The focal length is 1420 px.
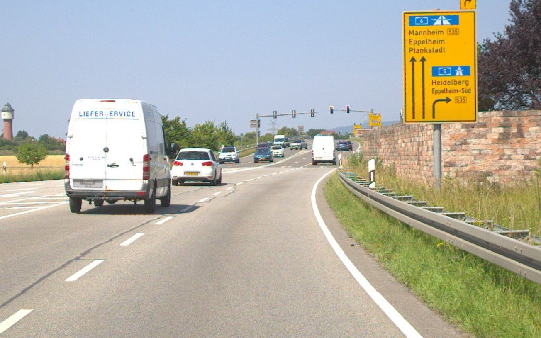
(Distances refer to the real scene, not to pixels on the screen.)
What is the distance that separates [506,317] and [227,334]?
101 inches

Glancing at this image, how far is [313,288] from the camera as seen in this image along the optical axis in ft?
51.7

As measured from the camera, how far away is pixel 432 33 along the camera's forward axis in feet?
122

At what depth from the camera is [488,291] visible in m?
13.8

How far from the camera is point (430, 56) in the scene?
3711 centimetres

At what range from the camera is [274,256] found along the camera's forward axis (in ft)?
66.0

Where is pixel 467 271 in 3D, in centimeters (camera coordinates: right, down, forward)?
(207, 107, 1491)

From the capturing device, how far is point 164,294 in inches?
589

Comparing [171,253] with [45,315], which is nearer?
[45,315]

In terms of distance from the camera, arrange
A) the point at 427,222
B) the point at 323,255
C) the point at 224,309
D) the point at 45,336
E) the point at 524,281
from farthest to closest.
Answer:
1. the point at 323,255
2. the point at 427,222
3. the point at 224,309
4. the point at 524,281
5. the point at 45,336

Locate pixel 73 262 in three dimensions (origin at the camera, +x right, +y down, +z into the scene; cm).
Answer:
(-264, 125, 1901)

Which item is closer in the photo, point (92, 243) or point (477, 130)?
point (92, 243)

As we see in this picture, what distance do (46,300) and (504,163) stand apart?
27795 millimetres

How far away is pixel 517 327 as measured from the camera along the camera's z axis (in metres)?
11.9

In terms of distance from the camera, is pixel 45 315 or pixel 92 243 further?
pixel 92 243

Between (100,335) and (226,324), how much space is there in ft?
4.25

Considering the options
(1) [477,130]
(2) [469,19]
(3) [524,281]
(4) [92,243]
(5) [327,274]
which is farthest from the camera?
(1) [477,130]

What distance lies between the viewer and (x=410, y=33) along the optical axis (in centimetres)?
3700

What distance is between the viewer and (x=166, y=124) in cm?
3326

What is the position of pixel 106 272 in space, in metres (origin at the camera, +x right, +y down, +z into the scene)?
(-2.04, 1.28, 17.65)

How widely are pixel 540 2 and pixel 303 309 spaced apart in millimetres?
34821

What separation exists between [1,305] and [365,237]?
1126 cm

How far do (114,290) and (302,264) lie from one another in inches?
164
